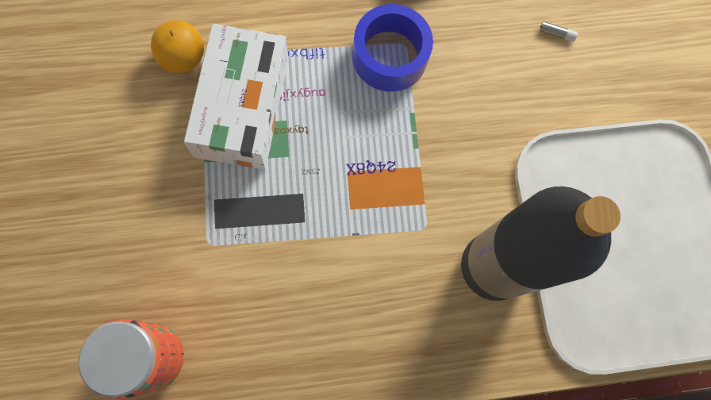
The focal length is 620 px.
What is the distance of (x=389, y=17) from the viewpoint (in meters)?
0.83

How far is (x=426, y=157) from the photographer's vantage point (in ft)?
2.71

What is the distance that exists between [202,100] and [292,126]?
0.12m

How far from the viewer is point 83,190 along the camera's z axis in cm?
78.9

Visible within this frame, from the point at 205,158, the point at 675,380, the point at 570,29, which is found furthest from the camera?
the point at 675,380

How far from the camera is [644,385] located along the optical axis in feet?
5.39

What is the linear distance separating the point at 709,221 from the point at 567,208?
413 mm

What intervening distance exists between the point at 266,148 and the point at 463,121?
26.7 centimetres

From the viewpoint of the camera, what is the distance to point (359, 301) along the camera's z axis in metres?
0.78

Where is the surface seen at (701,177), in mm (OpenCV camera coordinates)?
(464, -30, 836)

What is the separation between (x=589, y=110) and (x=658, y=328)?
11.78 inches

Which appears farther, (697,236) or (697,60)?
(697,60)

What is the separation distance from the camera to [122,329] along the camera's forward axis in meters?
0.62

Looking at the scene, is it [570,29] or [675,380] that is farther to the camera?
[675,380]

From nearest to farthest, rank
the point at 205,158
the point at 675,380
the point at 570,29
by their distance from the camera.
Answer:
the point at 205,158
the point at 570,29
the point at 675,380

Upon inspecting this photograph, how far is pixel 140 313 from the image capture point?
75.7cm

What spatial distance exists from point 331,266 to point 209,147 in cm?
20.9

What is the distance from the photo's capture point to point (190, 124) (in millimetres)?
751

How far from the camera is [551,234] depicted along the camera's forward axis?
534mm

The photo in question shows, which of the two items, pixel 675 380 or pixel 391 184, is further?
pixel 675 380

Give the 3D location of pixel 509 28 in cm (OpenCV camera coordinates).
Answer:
(21.7, -24.1, 87.6)

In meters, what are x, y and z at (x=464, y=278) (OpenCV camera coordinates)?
(0.138, 0.099, 0.786)
